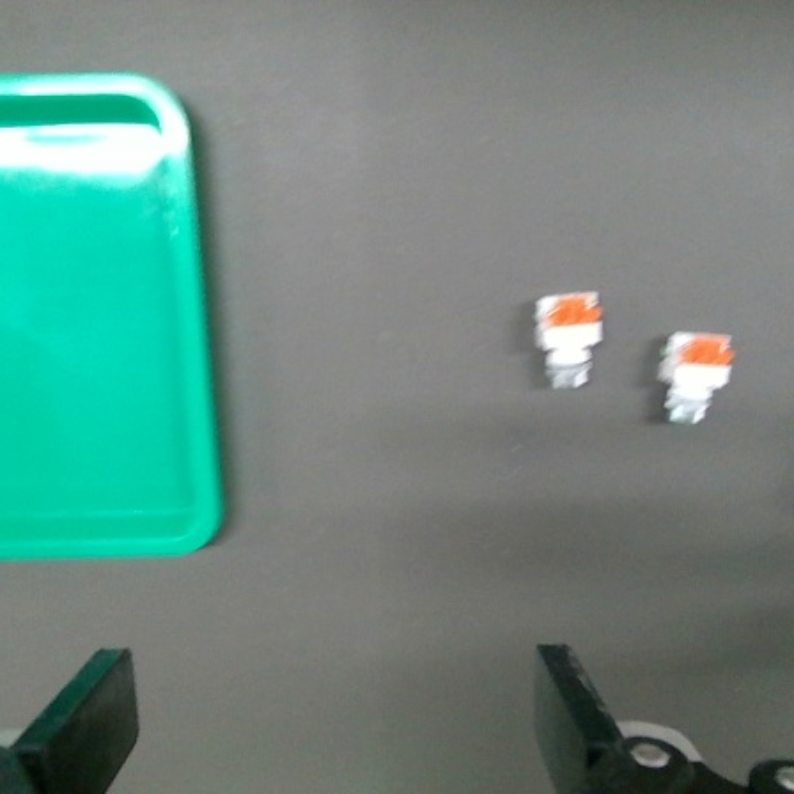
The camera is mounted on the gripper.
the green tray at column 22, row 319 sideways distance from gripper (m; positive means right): -0.251
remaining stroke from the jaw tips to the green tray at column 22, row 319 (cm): 34.3
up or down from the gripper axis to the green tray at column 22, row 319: up
